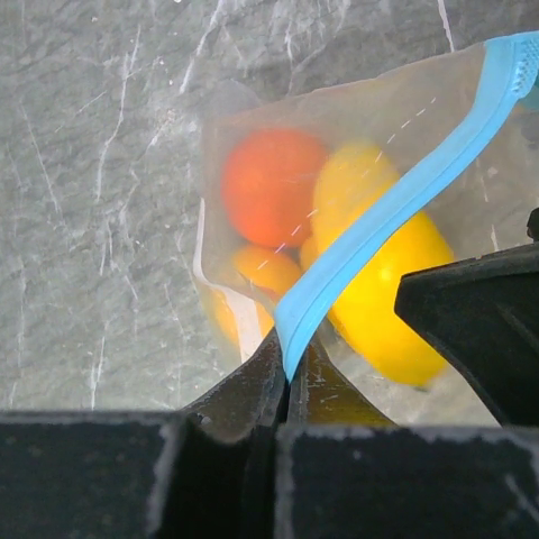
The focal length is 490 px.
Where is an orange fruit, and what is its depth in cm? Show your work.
Pixel: (274, 162)
Endpoints: (258, 243), (281, 128)
Size in pixels = √((281 - 258)² + (243 - 128)²) = 117 px
Real size ≈ 8.5 cm
Depth = focal length · real size / size in pixels = 490 · 8.5 / 117 = 35.6 cm
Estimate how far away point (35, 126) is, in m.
0.367
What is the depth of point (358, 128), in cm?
33.8
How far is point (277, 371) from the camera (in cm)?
10.1
